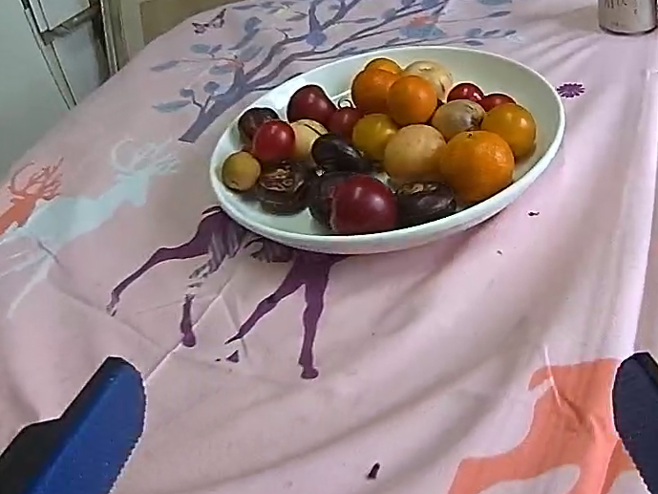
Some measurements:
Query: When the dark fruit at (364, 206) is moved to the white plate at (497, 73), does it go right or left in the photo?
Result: right
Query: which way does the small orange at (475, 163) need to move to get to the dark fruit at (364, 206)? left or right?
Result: left
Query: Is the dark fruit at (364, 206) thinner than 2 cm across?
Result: No.
